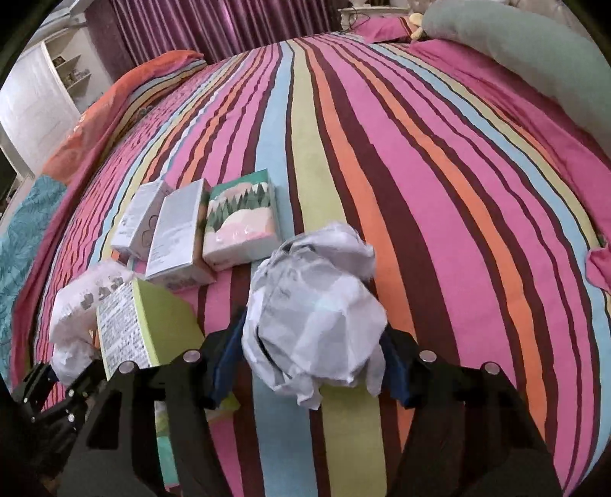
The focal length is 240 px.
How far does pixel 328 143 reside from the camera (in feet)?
0.706

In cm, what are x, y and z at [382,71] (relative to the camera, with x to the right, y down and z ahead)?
(13.0, -32.5, 31.9)

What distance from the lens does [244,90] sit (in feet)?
1.247

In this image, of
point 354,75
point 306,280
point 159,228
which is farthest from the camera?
point 354,75

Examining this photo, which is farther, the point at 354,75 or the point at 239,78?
the point at 239,78

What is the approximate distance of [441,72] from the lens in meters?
0.300

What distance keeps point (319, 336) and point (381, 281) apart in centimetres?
8.2

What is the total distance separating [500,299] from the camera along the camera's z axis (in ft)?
0.354

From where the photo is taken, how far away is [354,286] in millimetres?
66

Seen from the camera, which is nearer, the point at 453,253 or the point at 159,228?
the point at 453,253

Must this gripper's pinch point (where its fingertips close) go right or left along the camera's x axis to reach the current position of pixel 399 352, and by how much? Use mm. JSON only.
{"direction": "right", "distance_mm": 33}

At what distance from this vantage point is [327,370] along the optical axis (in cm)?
6.3

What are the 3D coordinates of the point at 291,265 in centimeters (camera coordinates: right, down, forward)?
(-0.6, 0.5, 7.3)

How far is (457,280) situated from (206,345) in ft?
0.458

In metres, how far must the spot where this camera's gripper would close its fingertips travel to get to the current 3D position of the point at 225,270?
0.074

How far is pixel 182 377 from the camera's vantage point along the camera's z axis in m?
0.062

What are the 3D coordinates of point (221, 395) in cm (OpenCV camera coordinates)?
(-3.2, 5.2, 6.7)

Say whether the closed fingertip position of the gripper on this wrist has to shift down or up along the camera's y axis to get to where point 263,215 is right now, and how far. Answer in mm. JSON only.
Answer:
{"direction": "up", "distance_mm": 59}

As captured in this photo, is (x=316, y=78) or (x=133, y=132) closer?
(x=316, y=78)

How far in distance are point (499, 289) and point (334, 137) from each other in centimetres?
20.0

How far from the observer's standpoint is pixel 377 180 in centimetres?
17.6

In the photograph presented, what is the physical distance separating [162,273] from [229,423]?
106mm

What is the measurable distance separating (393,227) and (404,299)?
51 mm

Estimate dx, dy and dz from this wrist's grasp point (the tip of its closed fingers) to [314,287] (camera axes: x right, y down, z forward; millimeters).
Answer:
(0, -26, -63)

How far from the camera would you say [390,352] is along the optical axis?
0.272 ft

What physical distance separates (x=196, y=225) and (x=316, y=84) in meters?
0.320

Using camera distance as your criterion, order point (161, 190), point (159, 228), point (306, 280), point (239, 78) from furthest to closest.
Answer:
point (239, 78), point (161, 190), point (159, 228), point (306, 280)
